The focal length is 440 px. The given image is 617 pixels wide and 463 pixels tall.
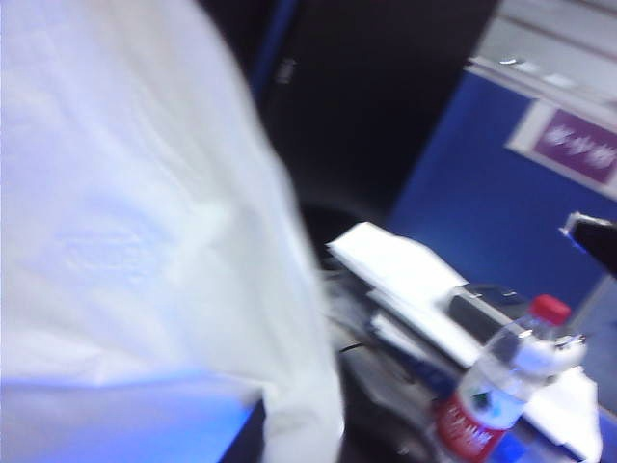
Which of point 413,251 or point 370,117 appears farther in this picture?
point 413,251

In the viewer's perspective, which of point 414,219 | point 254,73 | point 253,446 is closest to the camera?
point 253,446

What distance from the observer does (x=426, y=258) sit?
68.1 centimetres

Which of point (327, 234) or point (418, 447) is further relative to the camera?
point (327, 234)

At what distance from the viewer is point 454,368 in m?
0.504

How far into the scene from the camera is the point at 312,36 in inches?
17.49

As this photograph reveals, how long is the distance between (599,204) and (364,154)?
0.342m

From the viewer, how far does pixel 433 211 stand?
72.6 centimetres

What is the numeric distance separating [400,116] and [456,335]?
299 mm

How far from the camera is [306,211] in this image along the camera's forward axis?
591 mm

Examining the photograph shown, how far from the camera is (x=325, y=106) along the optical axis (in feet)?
1.667

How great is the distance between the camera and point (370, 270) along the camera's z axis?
55.0 centimetres

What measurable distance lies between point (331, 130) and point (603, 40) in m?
0.462

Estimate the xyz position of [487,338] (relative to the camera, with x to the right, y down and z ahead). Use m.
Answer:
(0.198, 0.122, 0.510)

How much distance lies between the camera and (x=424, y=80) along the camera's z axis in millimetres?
596

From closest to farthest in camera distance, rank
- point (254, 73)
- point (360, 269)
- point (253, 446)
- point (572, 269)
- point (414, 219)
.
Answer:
1. point (253, 446)
2. point (254, 73)
3. point (360, 269)
4. point (572, 269)
5. point (414, 219)

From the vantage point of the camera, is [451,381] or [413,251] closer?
[451,381]

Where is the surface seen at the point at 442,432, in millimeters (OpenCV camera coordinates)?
(132, 209, 461)

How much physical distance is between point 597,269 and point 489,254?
145 mm

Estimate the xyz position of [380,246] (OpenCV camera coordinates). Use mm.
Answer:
(92, 20, 628)

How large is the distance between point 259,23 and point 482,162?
41.9 cm

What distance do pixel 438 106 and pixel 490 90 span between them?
9.7cm

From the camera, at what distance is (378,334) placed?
0.533m
